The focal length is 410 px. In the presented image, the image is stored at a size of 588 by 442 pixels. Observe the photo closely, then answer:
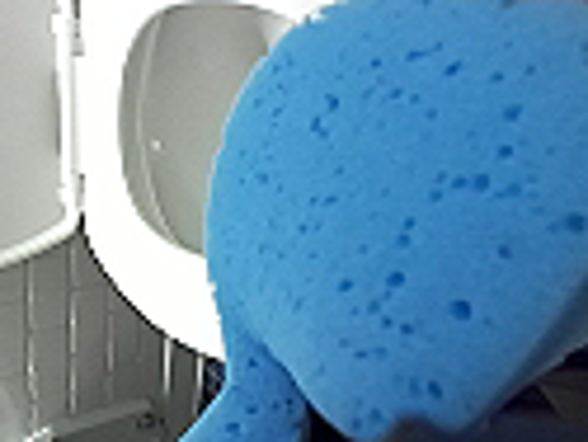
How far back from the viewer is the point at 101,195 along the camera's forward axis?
0.446 metres

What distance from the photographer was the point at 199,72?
1.510ft

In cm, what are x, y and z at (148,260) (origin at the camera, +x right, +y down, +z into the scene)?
(-14.3, 3.9, 39.7)

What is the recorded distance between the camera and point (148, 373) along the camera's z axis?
985 mm

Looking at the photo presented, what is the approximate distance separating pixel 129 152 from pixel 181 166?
0.070 m

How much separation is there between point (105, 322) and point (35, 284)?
17.5 cm

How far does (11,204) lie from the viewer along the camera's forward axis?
1.468 feet

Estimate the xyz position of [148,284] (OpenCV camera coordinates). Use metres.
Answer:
(-0.142, 0.062, 0.396)

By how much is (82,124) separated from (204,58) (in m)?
0.153

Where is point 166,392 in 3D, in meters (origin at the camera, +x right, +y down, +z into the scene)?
(-0.328, 0.444, 1.043)

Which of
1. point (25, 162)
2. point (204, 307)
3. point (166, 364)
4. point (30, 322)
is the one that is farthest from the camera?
point (166, 364)

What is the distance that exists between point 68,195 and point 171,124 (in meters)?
0.145

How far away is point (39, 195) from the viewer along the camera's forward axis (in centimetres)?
46.2

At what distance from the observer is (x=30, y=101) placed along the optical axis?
43.6cm

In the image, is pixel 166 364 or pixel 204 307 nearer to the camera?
pixel 204 307

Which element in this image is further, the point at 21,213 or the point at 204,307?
the point at 21,213

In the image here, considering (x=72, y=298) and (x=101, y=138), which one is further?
(x=72, y=298)

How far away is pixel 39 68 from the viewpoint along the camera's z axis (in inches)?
17.06

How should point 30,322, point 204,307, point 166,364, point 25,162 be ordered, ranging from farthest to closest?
point 166,364 > point 30,322 > point 25,162 > point 204,307

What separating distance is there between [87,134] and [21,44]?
10.9 cm

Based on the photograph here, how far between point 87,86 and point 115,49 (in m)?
0.061

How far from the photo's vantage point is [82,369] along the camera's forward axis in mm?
863

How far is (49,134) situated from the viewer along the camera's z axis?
1.484ft
